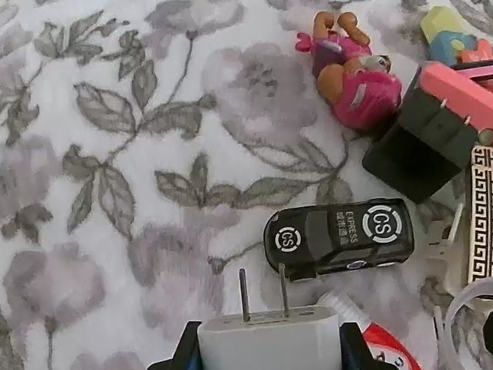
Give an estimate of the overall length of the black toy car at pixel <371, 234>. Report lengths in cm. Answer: roughly 7.1 centimeters
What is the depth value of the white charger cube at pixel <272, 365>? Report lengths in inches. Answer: roughly 4.0 inches
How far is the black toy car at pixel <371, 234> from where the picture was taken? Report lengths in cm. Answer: roughly 16.1 centimeters
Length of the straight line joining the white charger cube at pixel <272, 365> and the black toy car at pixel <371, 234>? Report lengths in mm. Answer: roughly 84 millimeters
